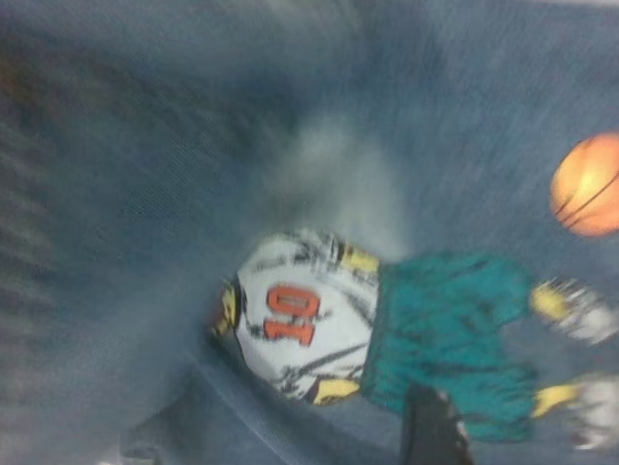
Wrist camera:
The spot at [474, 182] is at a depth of 0.24m.
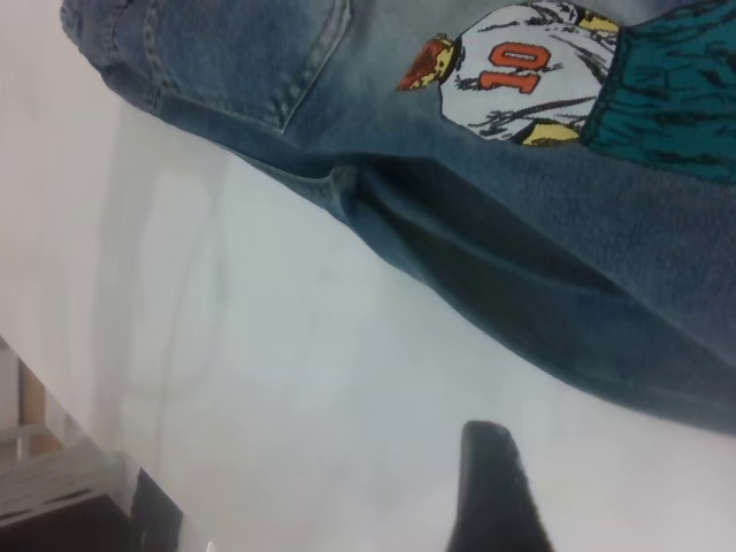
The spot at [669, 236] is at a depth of 0.21m.
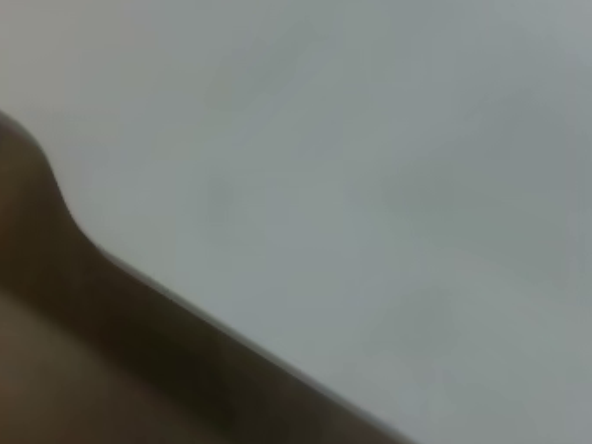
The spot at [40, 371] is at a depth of 1.25m.
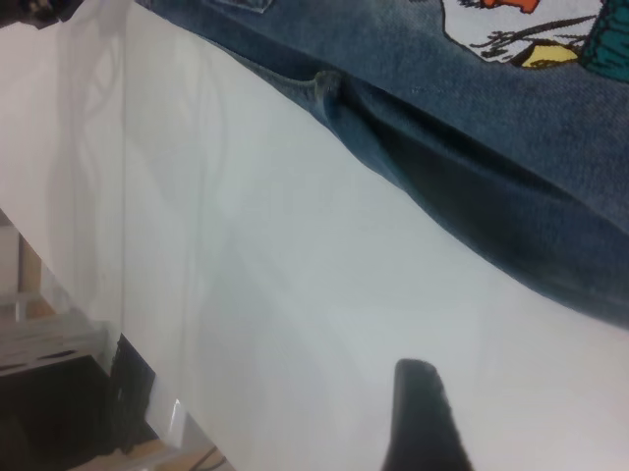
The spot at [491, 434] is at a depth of 0.09m.
